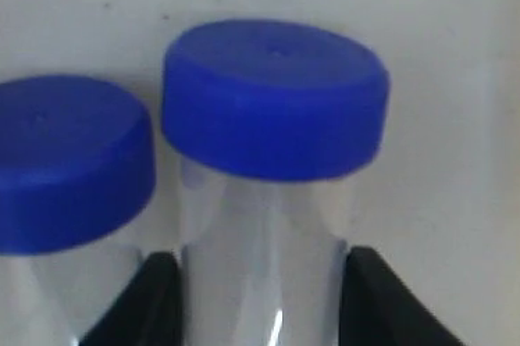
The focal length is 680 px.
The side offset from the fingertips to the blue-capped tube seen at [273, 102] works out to 2 millimeters to the right.
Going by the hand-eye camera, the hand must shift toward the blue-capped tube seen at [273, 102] up.
